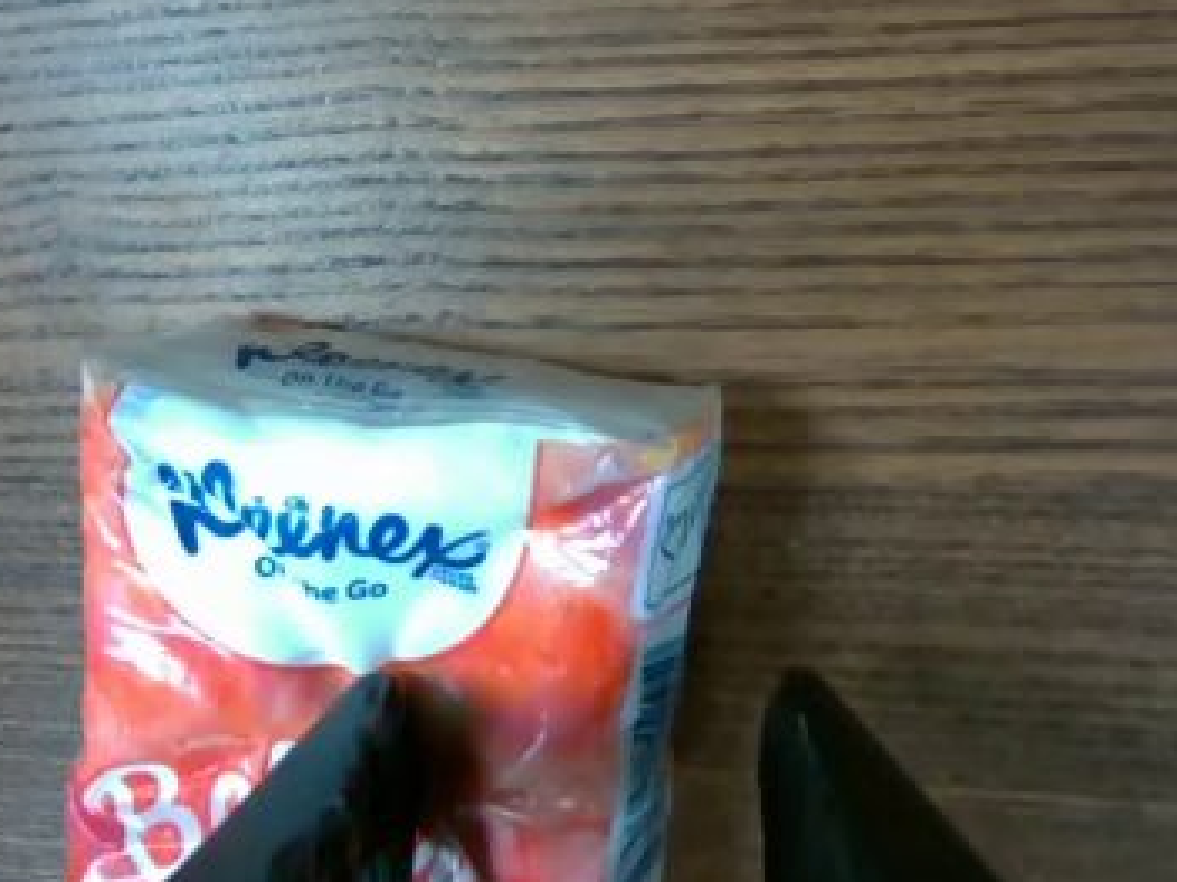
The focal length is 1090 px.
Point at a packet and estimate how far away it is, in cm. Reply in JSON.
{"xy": [380, 501], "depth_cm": 9.1}
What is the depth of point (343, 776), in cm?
7.4
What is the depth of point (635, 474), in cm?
8.7
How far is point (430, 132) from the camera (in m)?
0.113
